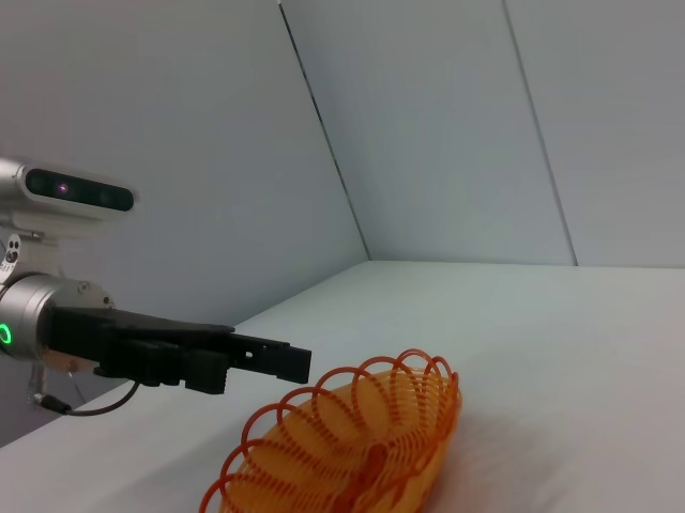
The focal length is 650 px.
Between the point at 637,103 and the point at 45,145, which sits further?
the point at 45,145

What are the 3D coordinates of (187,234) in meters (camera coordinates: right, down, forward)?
(-0.213, -0.031, 0.855)

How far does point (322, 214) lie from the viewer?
0.972 m

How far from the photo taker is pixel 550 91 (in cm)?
59.6

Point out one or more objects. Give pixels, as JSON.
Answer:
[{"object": "basket", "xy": [353, 450]}]

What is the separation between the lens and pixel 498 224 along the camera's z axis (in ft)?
2.381

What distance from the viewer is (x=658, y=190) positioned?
55.1 centimetres

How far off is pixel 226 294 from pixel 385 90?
13.58 inches

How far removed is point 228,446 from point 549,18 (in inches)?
17.85

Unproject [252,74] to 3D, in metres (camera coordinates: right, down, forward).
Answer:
(-0.136, -0.256, 0.906)

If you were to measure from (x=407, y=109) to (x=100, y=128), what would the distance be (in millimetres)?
373

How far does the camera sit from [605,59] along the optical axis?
54.0cm

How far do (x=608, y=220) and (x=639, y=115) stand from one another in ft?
0.344

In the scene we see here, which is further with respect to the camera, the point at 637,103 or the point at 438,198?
the point at 438,198

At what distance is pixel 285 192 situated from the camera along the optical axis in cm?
93.5

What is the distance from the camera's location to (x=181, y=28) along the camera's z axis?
85.0 centimetres

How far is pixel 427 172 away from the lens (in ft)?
2.615
